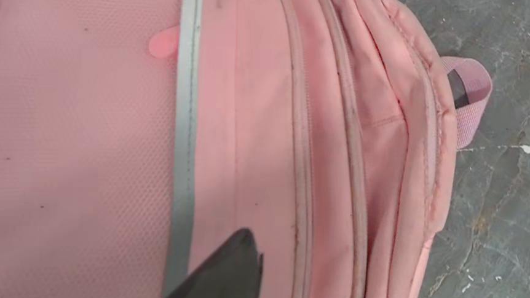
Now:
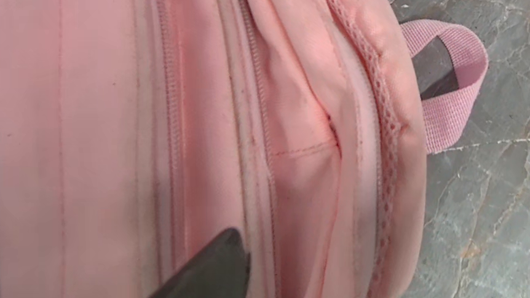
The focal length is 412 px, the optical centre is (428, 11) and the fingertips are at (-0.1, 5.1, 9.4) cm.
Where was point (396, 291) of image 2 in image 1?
[437, 225]
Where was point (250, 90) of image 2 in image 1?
[350, 81]
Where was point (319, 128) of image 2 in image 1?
[395, 105]
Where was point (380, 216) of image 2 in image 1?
[434, 162]
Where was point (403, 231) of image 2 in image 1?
[444, 179]
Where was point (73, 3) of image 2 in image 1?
[247, 19]
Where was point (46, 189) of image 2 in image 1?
[227, 131]
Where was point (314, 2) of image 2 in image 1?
[394, 27]
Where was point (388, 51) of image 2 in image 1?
[435, 64]
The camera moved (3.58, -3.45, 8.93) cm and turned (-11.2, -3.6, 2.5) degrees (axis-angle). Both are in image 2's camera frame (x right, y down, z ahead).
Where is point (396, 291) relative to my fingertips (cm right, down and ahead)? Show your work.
Same point in image 1: (437, 225)
Lens distortion: small
Corrected for the turn = (437, 225) rotated by (11.2, 3.6, -2.5) degrees = (468, 131)
Parallax in y = 131 − 291 = -160 px
Pixels from centre = 131 − 11 = 120 px
Depth = (focal length × move down − pixels from centre × move ahead) / parallax = (412 × (-3.45) − 120 × 8.93) / (-160) = (-1421.4 − 1071.6) / (-160) = -2493 / (-160) = 15.6 cm
Right of the camera ≈ -1.2 cm
Down from the camera ≈ 9.9 cm
From the fingertips = (right, down, depth) − fingertips = (-1.2, 9.9, 15.6) − (-0.1, 5.1, 9.4) = (-1.1, 4.8, 6.2) cm
Between the fingers? no
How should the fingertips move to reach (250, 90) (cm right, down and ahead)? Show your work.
Same point in image 1: (350, 81)
Lens distortion: small
Corrected for the turn = (350, 81) rotated by (11.2, 3.6, -2.5) degrees = (379, 2)
Parallax in x = 379 − 250 = 129 px
Pixels from centre = 379 − 428 = -49 px
Depth = (focal length × move right − pixels from centre × move ahead) / parallax = (412 × 3.58 − (-49) × 8.93) / 129 = (1474.96 − (-437.57)) / 129 = 1912.53 / 129 = 14.8 cm
Right of the camera ≈ -6.4 cm
Down from the camera ≈ 2.6 cm
From the fingertips = (right, down, depth) − fingertips = (-6.4, 2.6, 14.8) − (-0.1, 5.1, 9.4) = (-6.3, -2.5, 5.4) cm
Between the fingers? no
